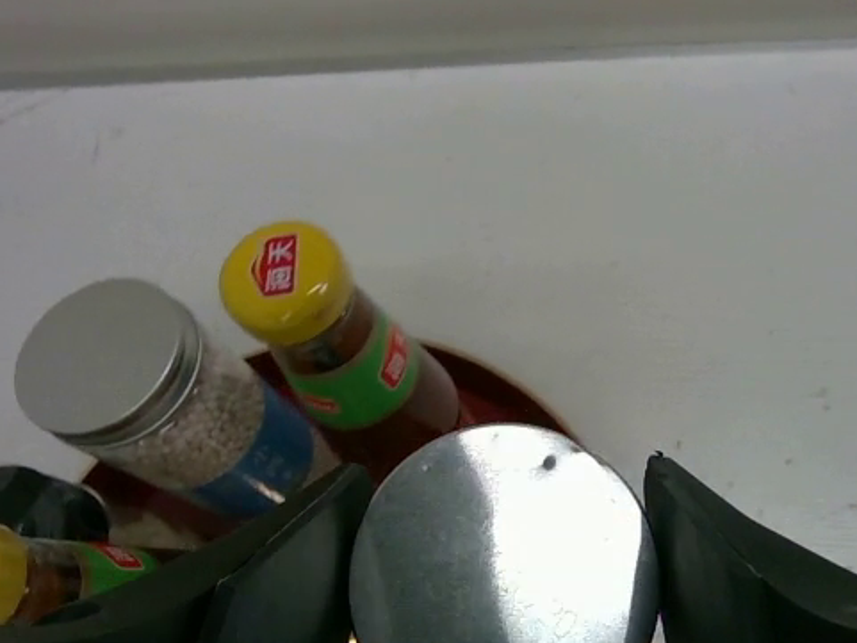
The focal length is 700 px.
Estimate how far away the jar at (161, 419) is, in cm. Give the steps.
Real size ≈ 5.3 cm
Opposite edges: (118, 467), (225, 350)
Size in the image = sqrt((225 - 118)^2 + (467 - 350)^2) = 159 px
Distance from the camera = focal length * real size / size in the image = 700 * 5.3 / 159 = 23.3 cm
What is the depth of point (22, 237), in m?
0.459
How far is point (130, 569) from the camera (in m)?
0.200
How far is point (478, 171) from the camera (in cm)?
43.6
